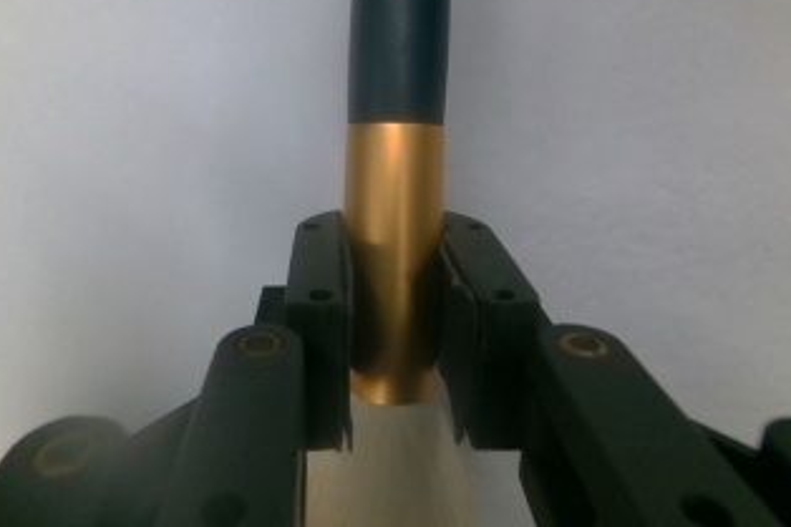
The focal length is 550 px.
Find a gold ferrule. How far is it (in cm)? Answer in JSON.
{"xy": [394, 185], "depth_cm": 8.1}
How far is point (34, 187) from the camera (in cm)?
14.0
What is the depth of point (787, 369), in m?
0.112
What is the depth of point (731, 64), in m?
0.112
